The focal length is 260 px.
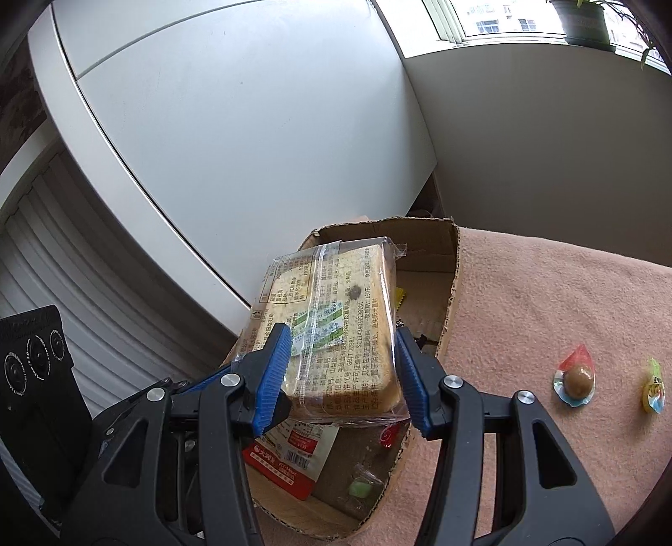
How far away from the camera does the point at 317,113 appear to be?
13.47 inches

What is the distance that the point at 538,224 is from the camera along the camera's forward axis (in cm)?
57.5

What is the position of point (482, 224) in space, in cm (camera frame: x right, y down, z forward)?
(45.5, -12.8, 71.8)

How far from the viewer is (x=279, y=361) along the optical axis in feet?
0.320

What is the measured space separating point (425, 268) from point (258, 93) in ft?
0.967

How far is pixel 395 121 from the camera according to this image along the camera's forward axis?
491 mm

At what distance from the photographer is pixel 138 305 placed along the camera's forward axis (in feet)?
1.002

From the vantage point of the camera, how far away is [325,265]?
0.148 meters

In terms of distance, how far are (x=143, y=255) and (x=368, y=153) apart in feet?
1.303

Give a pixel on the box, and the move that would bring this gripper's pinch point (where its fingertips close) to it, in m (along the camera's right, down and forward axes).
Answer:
(452, 295), offset (0.075, -0.017, 0.029)

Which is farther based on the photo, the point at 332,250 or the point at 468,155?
the point at 468,155

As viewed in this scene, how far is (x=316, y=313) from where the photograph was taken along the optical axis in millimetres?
128

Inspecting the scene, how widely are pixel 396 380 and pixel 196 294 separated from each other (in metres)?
0.235

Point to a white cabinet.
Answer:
[253,127]

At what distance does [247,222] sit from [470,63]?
58.2 cm

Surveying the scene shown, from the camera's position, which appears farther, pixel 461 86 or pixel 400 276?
pixel 461 86

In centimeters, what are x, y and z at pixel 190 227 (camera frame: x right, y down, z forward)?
(-15.7, -4.0, 24.4)

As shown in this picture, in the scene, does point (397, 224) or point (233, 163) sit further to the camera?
point (233, 163)

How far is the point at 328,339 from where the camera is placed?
116mm
